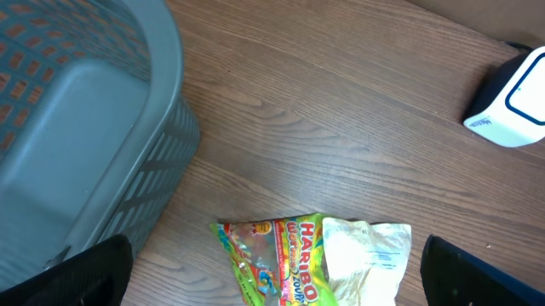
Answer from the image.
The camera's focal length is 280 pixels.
> Work out how far left or right the grey basket at column 99, row 128 is from the claw.
Options: 28cm right | 28cm left
28cm left
> How far does the TCP still need to travel forward to reach the level of the packet at column 273, row 247?
Options: 22cm | 36cm | 60cm | 100cm
22cm
> Moving forward 45cm along where it's aimed, does the hand stay short of the grey basket at column 99, row 128?
Options: Yes | No
No
